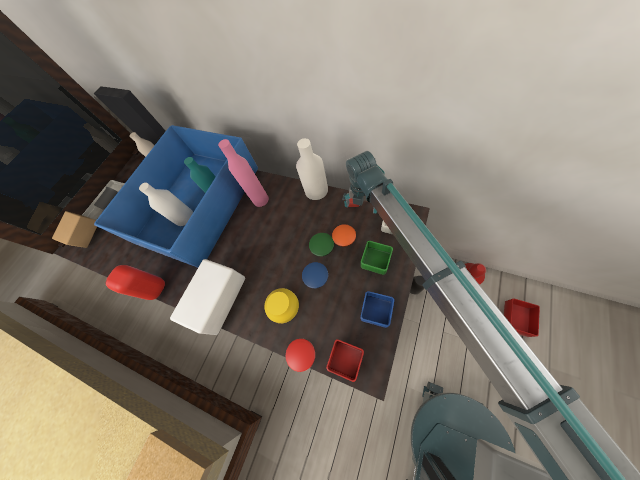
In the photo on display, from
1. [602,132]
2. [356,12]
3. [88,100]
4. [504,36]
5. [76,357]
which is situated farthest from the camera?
[76,357]

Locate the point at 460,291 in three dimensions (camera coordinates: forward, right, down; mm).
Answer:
(502, 290, 106)

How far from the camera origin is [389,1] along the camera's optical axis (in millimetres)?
602

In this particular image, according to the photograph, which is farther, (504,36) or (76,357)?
(76,357)

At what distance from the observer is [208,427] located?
1.188 meters

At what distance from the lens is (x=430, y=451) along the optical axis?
109.4cm

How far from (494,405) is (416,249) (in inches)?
54.23

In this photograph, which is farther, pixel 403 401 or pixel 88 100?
pixel 403 401

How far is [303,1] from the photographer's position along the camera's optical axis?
66.6 centimetres

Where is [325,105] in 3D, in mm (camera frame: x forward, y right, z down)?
(940, 21, -520)

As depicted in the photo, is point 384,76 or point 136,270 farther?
point 136,270

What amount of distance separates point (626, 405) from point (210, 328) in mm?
2061

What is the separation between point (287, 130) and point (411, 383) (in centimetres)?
154.4

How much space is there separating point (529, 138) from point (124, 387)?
1.993 metres

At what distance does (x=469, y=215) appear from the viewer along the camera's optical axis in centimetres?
121.6

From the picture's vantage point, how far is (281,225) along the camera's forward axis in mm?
988

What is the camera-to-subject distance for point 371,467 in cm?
129.6

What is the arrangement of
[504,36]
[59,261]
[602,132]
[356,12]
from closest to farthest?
[504,36]
[356,12]
[602,132]
[59,261]

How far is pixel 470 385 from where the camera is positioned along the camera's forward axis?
1.377 metres

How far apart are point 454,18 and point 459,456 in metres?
1.595

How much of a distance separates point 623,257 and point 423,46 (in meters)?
1.317

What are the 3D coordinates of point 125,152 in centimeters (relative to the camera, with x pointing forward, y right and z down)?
(127.0, -101.6, -45.7)

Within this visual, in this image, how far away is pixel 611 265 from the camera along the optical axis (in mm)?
1170
